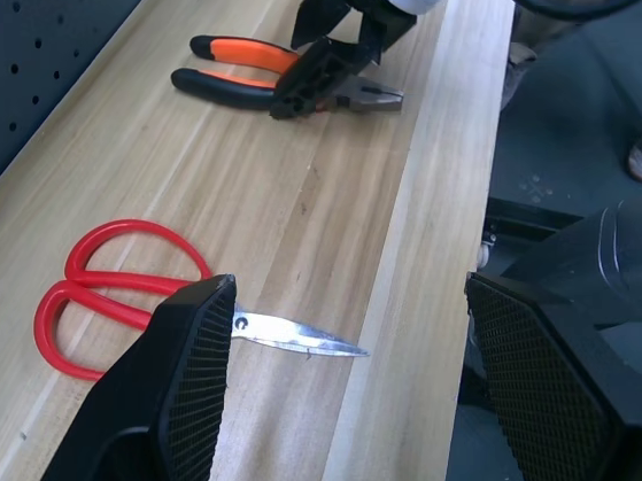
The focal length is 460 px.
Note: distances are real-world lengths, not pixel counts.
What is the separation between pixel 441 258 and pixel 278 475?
0.14m

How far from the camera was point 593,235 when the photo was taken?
1.237 ft

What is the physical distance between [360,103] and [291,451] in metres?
0.21

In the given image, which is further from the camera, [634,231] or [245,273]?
[634,231]

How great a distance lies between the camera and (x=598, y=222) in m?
0.38

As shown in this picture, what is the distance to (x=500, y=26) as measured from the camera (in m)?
0.36

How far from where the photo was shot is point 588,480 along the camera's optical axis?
62 millimetres

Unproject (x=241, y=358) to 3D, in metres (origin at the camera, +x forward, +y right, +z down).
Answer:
(0.232, -0.041, 0.061)

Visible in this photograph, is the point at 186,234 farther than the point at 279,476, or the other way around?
the point at 186,234

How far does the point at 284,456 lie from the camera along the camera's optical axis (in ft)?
0.69

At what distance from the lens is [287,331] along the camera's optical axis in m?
0.23

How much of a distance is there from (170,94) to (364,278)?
188mm

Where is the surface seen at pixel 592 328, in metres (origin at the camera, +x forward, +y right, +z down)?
(0.072, 0.043, 0.014)

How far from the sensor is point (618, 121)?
1125 millimetres

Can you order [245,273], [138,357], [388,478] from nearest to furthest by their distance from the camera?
1. [138,357]
2. [388,478]
3. [245,273]

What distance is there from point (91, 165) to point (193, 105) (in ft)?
0.26

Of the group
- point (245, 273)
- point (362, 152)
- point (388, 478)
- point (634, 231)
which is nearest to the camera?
point (388, 478)

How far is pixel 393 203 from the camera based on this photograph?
0.28 meters

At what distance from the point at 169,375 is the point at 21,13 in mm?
282

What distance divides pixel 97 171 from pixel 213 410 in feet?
0.81

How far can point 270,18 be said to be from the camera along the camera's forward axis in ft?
1.18

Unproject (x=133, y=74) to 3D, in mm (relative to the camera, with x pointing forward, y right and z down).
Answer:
(325, -135, -121)
